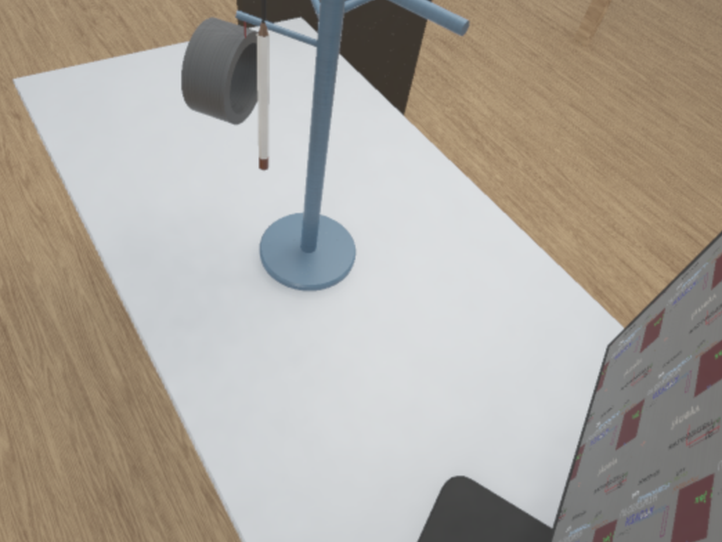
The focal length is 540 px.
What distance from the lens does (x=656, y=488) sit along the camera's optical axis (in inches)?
13.17

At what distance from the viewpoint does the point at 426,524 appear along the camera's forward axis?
1.942 feet

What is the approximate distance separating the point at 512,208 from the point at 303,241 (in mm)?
1266

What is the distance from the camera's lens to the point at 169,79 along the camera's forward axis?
3.259 ft

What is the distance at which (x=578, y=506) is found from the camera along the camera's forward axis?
0.439 metres

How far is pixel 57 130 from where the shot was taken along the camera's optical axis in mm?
876

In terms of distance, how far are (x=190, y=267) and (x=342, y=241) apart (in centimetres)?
21.8

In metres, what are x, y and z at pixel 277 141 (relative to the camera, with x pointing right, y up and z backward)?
(-0.145, 0.225, -0.933)

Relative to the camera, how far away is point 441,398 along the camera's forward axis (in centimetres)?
69.0

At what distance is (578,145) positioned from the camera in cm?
212.7

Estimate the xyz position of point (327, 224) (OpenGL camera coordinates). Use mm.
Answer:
(-52, 71, -817)

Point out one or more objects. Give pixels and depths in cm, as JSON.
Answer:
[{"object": "pencil", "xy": [263, 94], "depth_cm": 42.4}]

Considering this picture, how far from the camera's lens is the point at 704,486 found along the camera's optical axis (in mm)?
287
